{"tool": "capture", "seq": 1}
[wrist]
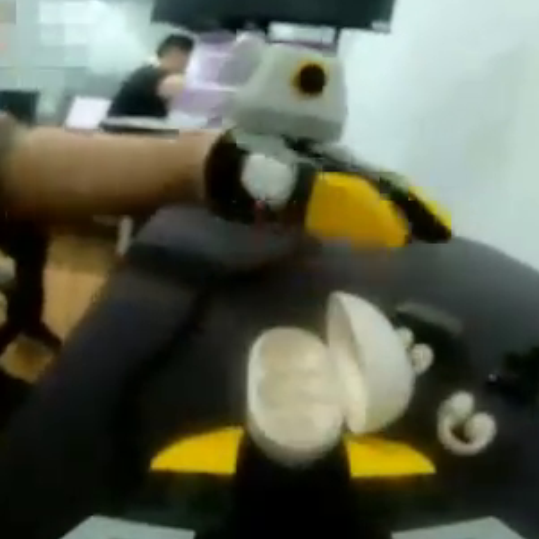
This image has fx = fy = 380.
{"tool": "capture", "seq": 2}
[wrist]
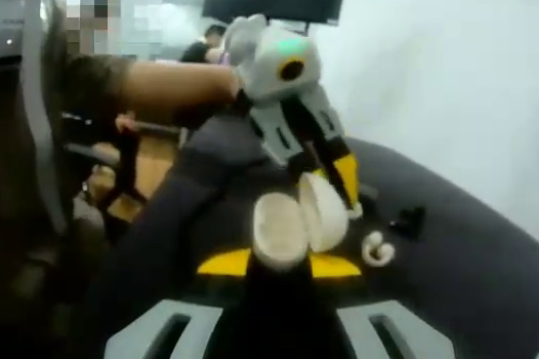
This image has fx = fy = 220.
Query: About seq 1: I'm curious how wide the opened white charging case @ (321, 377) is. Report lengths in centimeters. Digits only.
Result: 5
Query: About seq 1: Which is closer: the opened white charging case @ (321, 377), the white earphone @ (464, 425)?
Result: opened white charging case
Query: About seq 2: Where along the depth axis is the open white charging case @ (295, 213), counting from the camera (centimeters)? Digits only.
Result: 13
